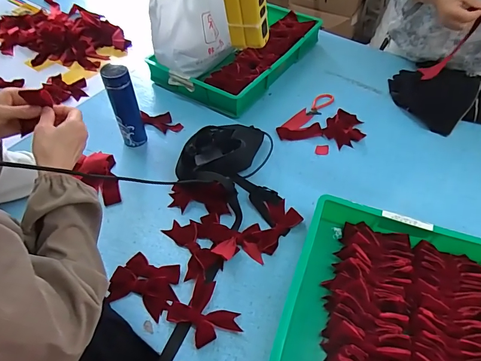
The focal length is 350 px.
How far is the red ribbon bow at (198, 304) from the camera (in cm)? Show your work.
Edges: (195, 282), (242, 331)
True size ≈ 12.9 cm
Apparent size = sqrt((242 - 195)^2 + (331 - 282)^2) = 68 px
Depth = focal length * true size / apparent size = 350 * 12.9 / 68 = 66.4 cm
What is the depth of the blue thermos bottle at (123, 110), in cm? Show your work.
Edges: (111, 63), (139, 146)
True size ≈ 22.5 cm
Apparent size = sqrt((139 - 111)^2 + (146 - 63)^2) = 88 px
Depth = focal length * true size / apparent size = 350 * 22.5 / 88 = 89.5 cm
